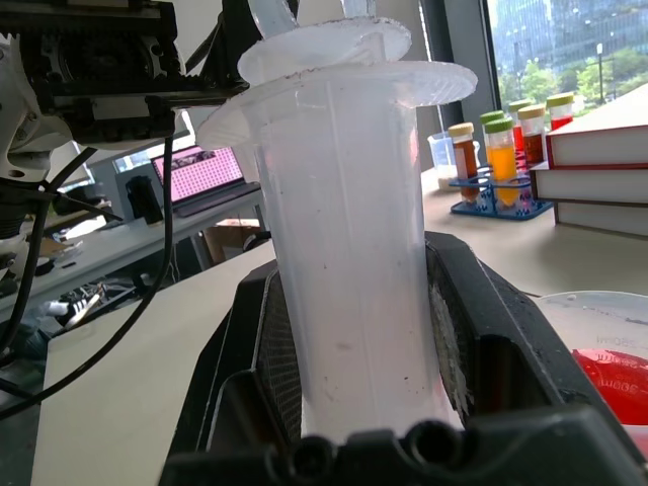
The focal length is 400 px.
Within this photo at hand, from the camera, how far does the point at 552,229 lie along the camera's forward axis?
472 mm

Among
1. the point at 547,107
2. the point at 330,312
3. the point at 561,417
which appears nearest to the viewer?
the point at 561,417

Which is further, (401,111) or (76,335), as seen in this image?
(76,335)

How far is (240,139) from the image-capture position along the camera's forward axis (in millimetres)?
85

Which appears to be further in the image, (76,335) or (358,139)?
(76,335)

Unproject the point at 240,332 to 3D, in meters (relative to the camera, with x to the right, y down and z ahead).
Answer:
(-0.013, 0.016, 0.069)

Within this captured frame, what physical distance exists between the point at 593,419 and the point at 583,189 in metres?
0.46

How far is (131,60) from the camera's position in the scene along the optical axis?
0.491 feet

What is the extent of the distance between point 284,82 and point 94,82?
0.11m

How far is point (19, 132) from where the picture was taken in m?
0.23

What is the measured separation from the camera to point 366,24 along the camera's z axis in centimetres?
7.1

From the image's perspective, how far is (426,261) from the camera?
8.3 centimetres

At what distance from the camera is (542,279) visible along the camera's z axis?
37.3 centimetres

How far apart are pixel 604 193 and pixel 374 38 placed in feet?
1.46

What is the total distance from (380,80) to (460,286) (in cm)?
3.8

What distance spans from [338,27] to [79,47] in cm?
11.9

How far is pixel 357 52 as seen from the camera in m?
0.07

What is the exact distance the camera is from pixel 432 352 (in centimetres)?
8.4

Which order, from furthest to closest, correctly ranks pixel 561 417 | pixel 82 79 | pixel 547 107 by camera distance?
pixel 547 107, pixel 82 79, pixel 561 417

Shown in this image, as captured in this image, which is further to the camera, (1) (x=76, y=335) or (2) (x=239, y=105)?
(1) (x=76, y=335)

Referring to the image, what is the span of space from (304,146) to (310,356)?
42 mm

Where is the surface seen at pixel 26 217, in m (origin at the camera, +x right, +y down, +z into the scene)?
(-0.201, -0.016, 0.274)

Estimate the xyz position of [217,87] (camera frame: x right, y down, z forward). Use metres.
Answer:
(-0.045, -0.068, 0.177)
